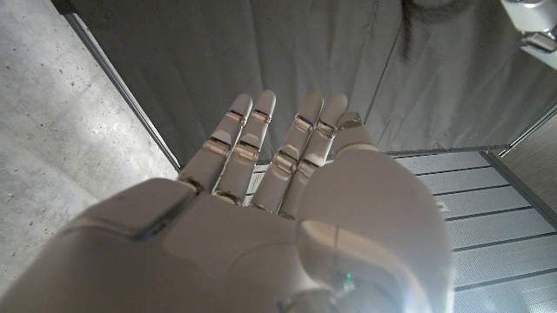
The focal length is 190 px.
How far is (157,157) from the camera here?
0.90 m

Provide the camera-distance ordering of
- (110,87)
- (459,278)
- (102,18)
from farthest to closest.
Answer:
(459,278)
(110,87)
(102,18)

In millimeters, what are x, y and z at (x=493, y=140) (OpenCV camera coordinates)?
(959, -96, 875)

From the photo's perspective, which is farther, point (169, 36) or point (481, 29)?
point (481, 29)

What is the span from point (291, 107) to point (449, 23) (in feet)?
1.51

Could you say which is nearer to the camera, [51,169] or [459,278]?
[51,169]

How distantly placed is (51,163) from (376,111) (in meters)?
0.92

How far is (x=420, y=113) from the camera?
721 millimetres

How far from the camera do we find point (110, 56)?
19.42 inches

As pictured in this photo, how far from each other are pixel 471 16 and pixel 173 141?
0.96 m

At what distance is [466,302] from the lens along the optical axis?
1186mm

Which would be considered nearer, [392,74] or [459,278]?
[392,74]

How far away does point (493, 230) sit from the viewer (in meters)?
1.42

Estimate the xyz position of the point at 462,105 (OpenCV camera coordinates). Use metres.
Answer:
(0.665, -0.197, 0.712)

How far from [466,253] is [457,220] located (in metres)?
0.22

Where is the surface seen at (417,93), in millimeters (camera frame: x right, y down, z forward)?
(459, -219, 655)

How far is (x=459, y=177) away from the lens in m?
1.67

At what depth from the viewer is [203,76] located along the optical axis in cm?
54.9

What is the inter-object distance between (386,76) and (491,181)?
185.0 cm

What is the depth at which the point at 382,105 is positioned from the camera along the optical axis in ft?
2.24

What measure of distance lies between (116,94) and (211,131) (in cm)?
32.8

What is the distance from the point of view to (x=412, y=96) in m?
0.67

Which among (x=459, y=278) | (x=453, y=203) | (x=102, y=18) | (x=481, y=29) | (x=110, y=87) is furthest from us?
(x=453, y=203)
